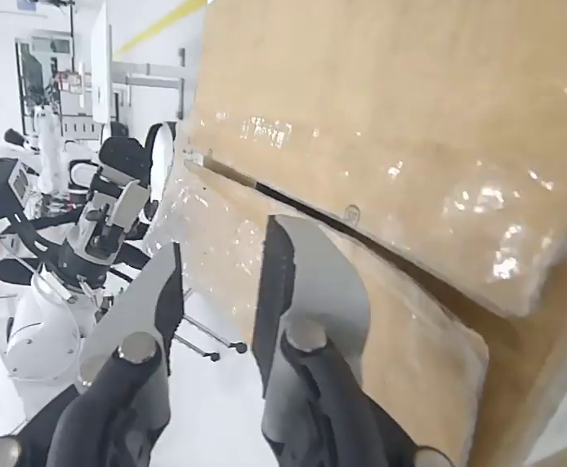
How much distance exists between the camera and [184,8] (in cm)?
251.6

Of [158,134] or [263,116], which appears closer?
[263,116]

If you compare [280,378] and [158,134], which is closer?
[280,378]

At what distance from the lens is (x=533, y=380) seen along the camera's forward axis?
0.358ft

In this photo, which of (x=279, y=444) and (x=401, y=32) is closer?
(x=279, y=444)

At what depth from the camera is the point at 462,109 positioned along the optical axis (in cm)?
11.8

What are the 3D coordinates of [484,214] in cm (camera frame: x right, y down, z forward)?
(5.3, -0.5, 11.2)

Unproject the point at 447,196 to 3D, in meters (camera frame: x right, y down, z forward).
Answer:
(0.047, -0.011, 0.121)

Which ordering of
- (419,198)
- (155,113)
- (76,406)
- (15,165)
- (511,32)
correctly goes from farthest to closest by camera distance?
1. (155,113)
2. (15,165)
3. (419,198)
4. (511,32)
5. (76,406)

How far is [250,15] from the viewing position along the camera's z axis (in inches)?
8.65

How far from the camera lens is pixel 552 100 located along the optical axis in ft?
0.323

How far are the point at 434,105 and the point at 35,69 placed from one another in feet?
22.206

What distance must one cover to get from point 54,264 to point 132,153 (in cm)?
14.4

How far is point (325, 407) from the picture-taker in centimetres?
7.2

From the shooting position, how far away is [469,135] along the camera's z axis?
11.6cm

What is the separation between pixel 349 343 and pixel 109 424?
0.055 metres

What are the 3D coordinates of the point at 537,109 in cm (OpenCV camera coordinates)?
(6.1, -3.0, 10.1)

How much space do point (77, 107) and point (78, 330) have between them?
4.356 meters

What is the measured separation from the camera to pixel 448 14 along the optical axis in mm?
121

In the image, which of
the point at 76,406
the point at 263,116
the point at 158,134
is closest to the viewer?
the point at 76,406

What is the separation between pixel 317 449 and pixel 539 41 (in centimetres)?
10.6

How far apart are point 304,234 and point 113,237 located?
0.950 feet

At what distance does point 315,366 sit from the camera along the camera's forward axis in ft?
0.266
